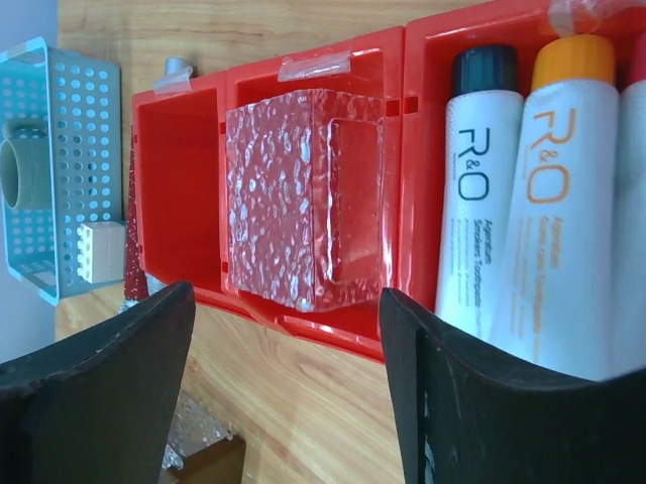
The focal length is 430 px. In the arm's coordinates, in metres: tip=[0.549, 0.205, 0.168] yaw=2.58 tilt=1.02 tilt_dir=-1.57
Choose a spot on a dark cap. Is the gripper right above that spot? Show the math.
Dark cap: at (487, 63)
Where the gripper would land: (385, 270)
Error right in the image: about 0.041 m
Error up in the image: about 0.086 m
Image right, in the arm's axes = (cos(yaw), sin(yaw)) = (cos(2.58), sin(2.58)) = (-0.846, 0.533)
Image up, in the arm's axes = (-sin(yaw), cos(yaw)) = (-0.533, -0.846)
Move = error right * image right + error up * image up = 0.041 * (-0.846, 0.533) + 0.086 * (-0.533, -0.846) = (-0.081, -0.051) m
Target = tip + move = (0.549, 0.205) + (-0.081, -0.051) = (0.468, 0.154) m
Distance to move = sqrt((-0.081)^2 + (-0.051)^2) = 0.096 m
Lined up (within 0.02 m)? 0.096 >= 0.02, so no
